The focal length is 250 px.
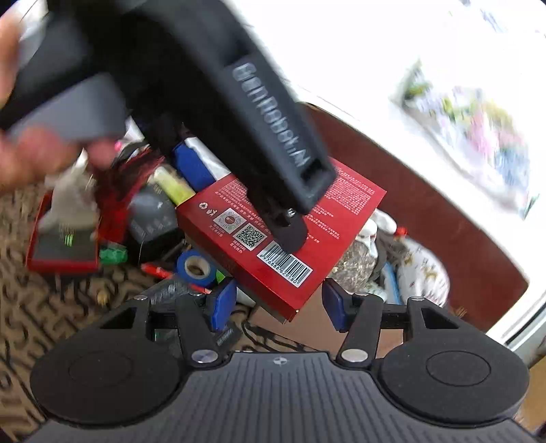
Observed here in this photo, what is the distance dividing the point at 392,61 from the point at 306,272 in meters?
0.454

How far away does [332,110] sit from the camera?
445 mm

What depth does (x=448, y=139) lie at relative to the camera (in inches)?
16.11

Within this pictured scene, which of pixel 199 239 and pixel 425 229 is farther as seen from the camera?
pixel 425 229

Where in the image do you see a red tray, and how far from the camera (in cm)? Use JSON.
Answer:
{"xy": [61, 248], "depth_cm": 22.6}

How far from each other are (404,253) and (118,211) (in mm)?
384

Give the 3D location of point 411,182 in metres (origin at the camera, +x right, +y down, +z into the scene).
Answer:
(0.262, -0.078, 0.456)

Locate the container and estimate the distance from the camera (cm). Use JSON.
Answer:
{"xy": [313, 320], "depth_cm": 27.4}

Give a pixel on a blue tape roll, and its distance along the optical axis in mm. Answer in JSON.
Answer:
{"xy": [196, 267], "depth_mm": 317}

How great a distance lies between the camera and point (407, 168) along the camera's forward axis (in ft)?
1.470

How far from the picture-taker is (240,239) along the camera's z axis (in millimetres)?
145

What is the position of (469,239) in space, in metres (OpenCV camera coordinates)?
(0.442, 0.042, 0.475)

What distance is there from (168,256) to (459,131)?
0.555m

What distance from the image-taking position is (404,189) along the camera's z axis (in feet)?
1.526

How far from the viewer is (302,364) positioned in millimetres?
55

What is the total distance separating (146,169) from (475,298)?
2.637 ft

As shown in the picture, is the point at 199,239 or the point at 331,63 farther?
the point at 331,63

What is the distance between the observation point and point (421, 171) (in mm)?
463

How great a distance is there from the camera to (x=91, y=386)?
36mm

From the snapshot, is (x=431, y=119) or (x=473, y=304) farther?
(x=473, y=304)
